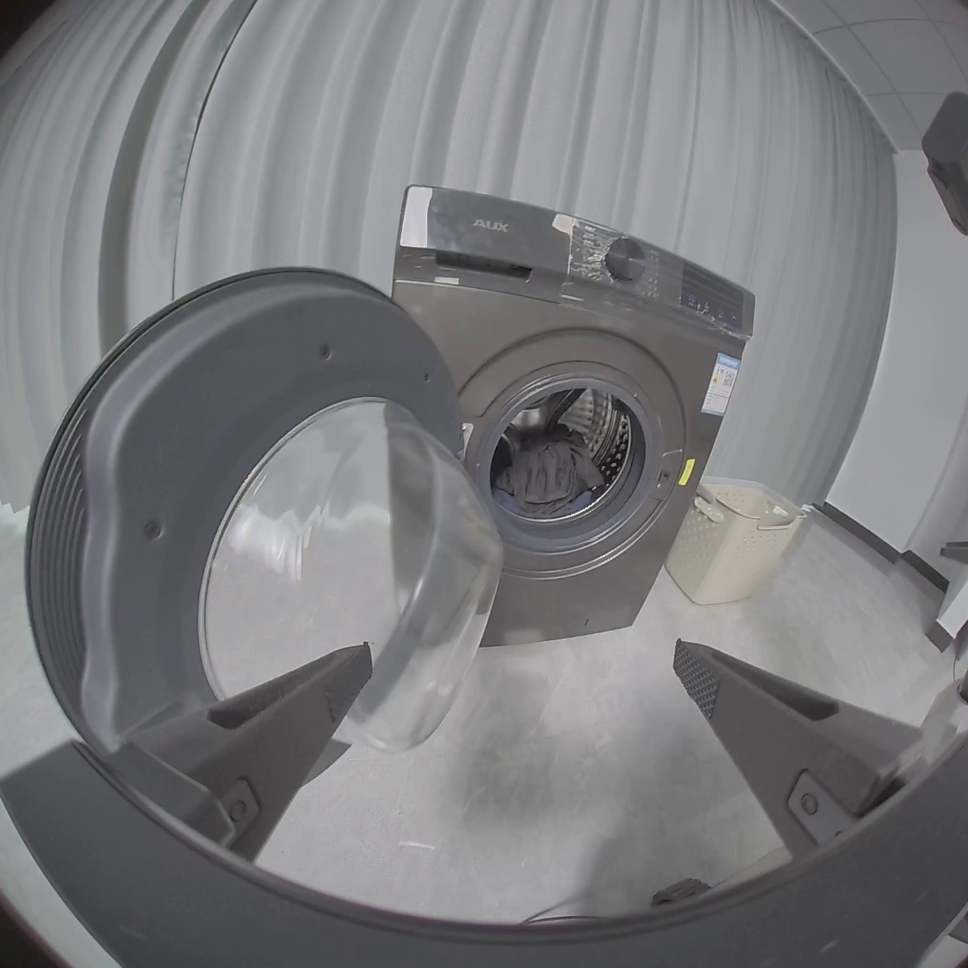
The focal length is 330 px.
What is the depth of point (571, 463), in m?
0.709
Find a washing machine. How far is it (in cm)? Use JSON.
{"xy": [560, 321], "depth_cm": 41.4}
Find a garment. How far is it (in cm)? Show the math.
Location: (551, 469)
Edge pixels: (516, 501), (585, 444)
Apparent size = √((585 − 516)² + (501 − 444)²) = 89 px
True size ≈ 20.2 cm
Depth = focal length × true size ÷ apparent size = 330 × 20.2 ÷ 89 = 74.9 cm
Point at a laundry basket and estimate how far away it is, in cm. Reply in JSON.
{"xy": [737, 532], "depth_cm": 80.3}
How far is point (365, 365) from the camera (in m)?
0.204
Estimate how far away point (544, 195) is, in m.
0.731
